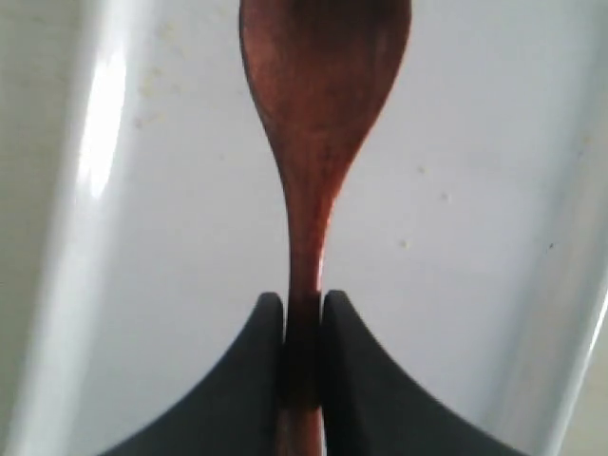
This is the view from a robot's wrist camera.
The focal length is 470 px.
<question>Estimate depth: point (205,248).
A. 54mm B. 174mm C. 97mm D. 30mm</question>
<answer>B. 174mm</answer>
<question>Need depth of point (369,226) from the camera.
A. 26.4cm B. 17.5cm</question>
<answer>B. 17.5cm</answer>
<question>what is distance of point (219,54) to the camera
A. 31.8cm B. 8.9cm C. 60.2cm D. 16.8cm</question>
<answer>D. 16.8cm</answer>
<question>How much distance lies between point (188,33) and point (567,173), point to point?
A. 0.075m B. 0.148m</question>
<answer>B. 0.148m</answer>
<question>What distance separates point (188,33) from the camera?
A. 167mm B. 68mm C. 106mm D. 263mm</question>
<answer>A. 167mm</answer>
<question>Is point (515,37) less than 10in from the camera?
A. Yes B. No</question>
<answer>A. Yes</answer>
